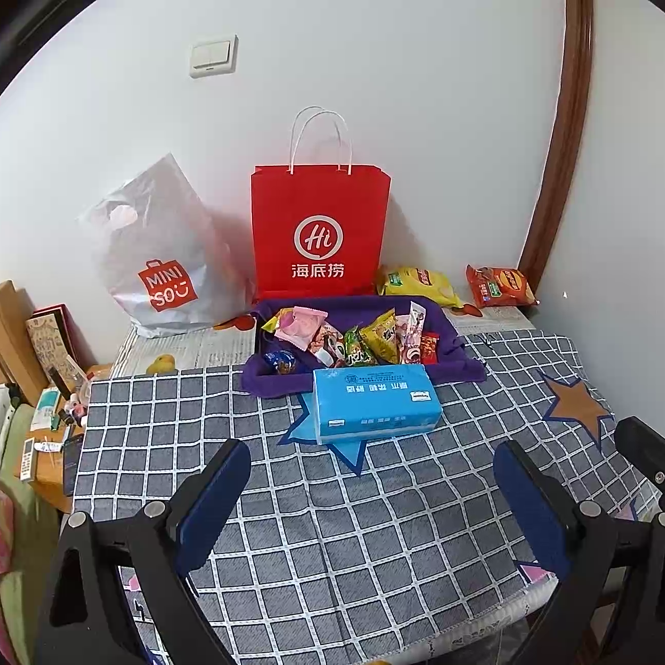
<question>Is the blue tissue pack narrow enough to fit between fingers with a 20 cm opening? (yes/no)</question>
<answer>Yes.</answer>
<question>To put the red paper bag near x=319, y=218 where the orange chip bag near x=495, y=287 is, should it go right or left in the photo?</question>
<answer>Right.</answer>
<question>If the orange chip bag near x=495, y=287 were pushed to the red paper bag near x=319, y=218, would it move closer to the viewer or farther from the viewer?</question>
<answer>Closer.</answer>
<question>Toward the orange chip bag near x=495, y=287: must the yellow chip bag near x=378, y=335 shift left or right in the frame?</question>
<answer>Right.</answer>
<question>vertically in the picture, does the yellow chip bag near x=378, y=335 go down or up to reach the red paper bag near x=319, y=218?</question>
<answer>Up.</answer>
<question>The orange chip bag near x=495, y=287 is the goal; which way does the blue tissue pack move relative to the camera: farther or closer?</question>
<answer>Farther.</answer>
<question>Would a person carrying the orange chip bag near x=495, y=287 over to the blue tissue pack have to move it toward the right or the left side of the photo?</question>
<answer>Left.</answer>
